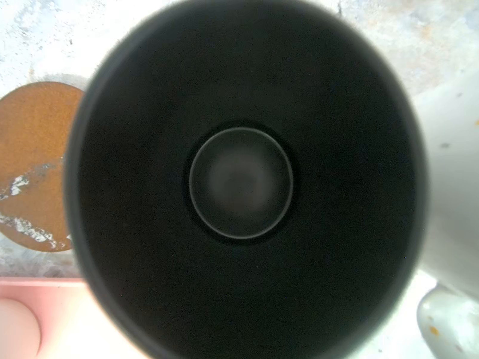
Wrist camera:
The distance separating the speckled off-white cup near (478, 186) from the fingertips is 9.0 cm.
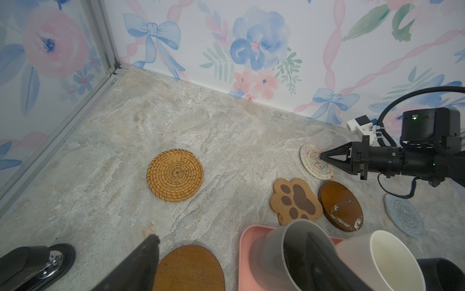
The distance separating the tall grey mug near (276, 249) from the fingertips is 13.6 cm.
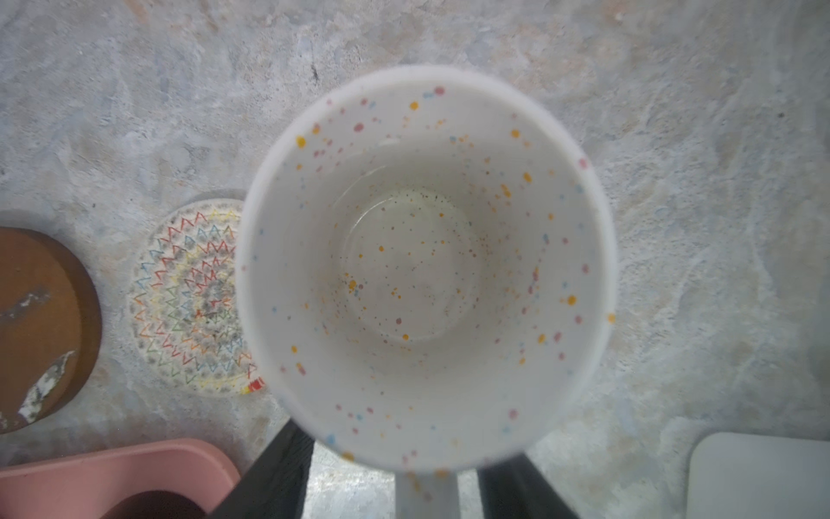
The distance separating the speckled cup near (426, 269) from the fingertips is 7.7 cm.
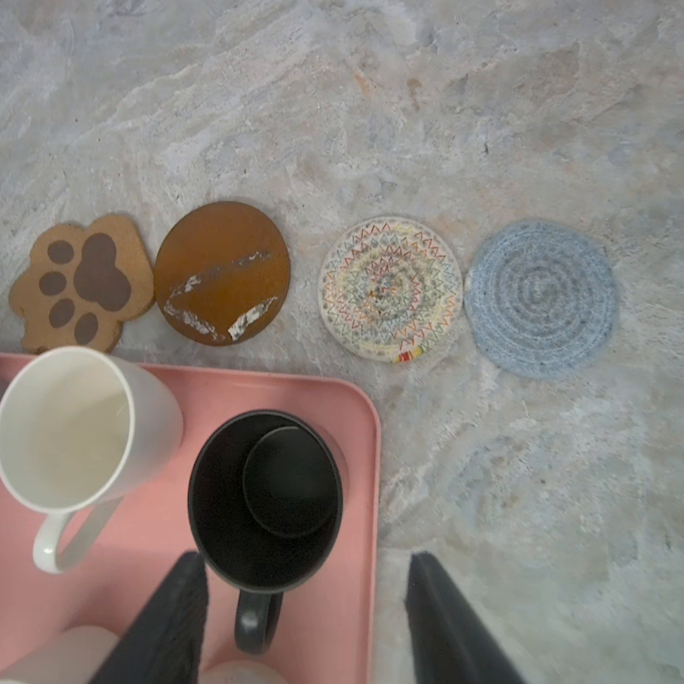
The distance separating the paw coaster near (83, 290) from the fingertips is 34.9 cm.
